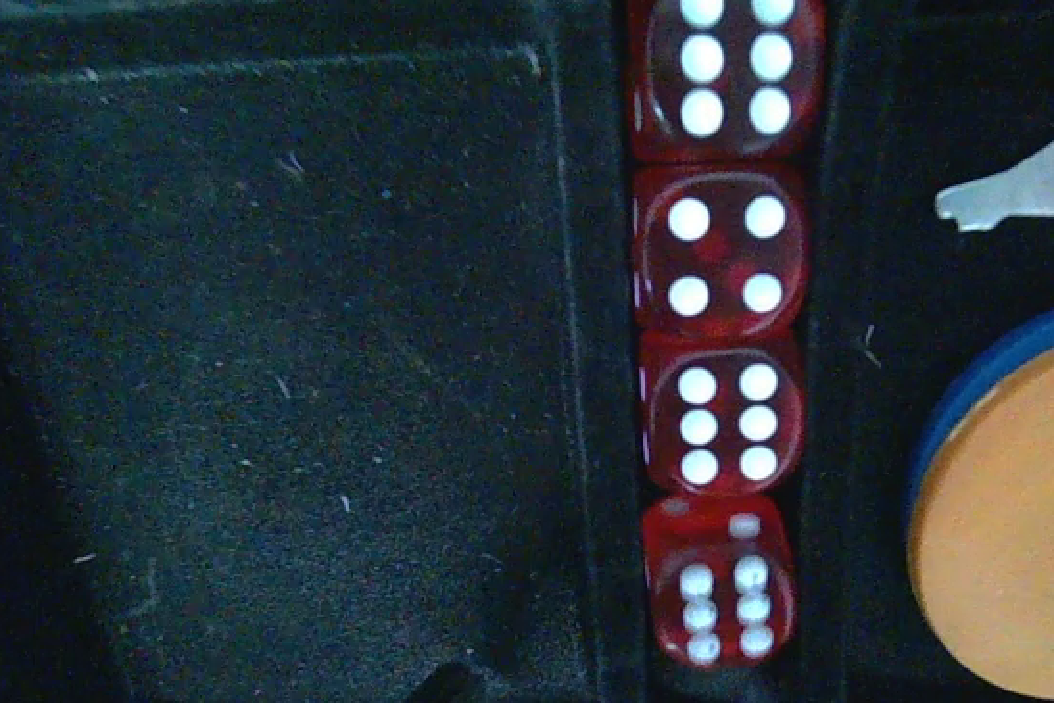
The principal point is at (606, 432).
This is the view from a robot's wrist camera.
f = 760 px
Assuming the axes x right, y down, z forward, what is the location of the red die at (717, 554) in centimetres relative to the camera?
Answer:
(1.2, 1.3, 8.0)
